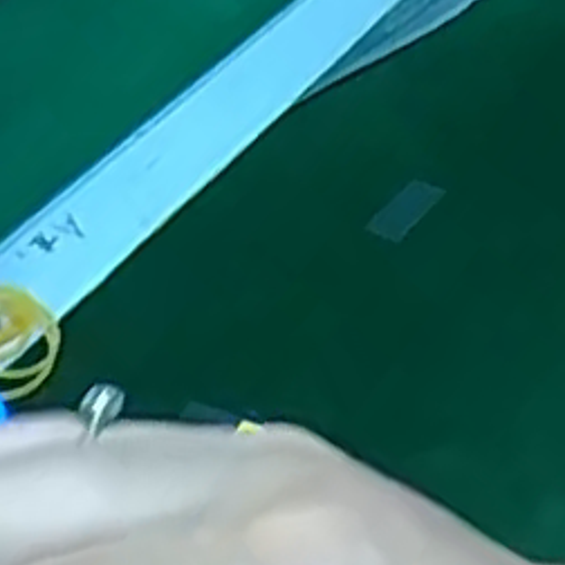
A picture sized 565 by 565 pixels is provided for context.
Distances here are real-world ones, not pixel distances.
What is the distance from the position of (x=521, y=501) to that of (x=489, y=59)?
24.8cm

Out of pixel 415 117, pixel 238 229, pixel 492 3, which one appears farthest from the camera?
pixel 492 3

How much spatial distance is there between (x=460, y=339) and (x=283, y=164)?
0.101 m

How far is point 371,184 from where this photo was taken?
0.483m

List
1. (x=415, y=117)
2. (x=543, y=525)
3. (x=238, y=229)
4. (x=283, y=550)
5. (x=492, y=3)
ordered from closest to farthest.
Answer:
(x=283, y=550), (x=543, y=525), (x=238, y=229), (x=415, y=117), (x=492, y=3)

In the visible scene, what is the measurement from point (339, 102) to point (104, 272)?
126 mm

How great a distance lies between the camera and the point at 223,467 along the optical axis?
0.571 ft

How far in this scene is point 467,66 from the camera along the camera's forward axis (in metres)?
0.549

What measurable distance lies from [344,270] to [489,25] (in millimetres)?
178

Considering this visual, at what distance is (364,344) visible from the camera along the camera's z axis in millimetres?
417

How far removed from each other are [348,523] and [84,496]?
0.112 feet

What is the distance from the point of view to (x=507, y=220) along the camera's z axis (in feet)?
1.551

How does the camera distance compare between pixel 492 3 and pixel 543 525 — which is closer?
pixel 543 525

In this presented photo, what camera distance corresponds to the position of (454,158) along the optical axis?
0.502 m

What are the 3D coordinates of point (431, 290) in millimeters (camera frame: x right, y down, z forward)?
(50, 3, 446)

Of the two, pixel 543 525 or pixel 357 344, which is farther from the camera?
pixel 357 344

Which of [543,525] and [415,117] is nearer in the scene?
[543,525]

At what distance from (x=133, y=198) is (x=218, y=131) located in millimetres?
48

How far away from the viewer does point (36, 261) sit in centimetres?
45.6

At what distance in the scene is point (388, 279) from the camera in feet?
1.447

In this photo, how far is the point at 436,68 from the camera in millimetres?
545

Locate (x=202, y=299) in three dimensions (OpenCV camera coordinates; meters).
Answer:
(-0.026, 0.005, 0.439)

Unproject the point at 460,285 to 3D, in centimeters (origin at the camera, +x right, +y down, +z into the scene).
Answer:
(6.0, 0.1, 45.0)
